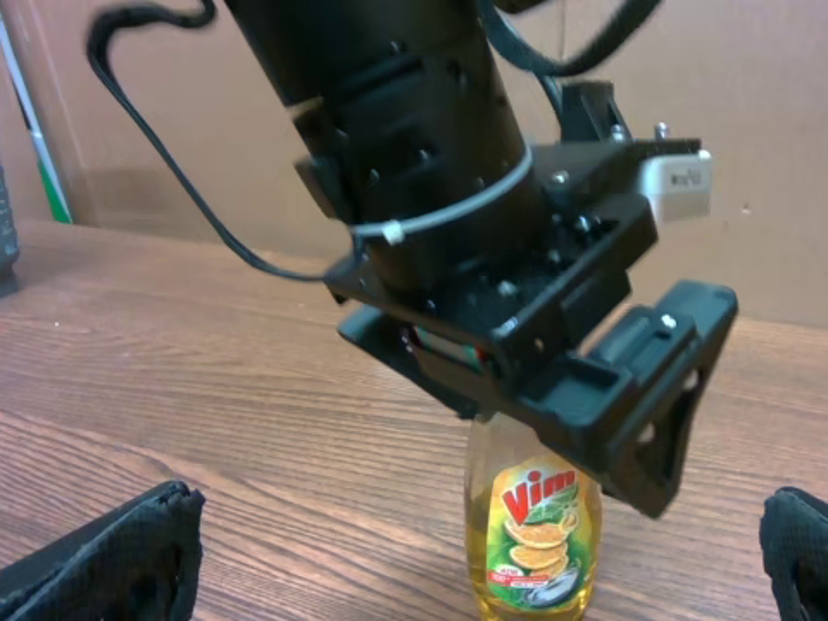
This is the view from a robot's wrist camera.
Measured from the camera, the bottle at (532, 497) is twenty-two centimetres away.
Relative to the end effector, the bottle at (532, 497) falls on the right.
